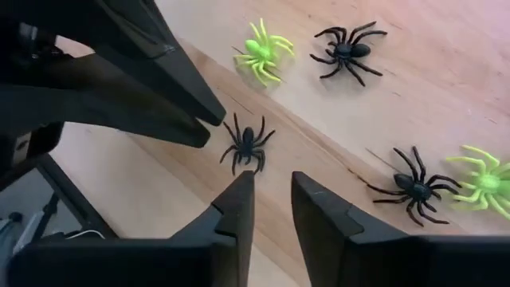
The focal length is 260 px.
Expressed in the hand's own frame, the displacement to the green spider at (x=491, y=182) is 80 millimetres right, 7 millimetres up and 9 millimetres back.
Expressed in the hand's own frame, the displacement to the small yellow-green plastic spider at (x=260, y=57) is 7 millimetres left, 50 millimetres up and 45 millimetres forward.
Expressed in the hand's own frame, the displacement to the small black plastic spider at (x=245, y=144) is 15 millimetres left, 4 millimetres up and 37 millimetres forward.
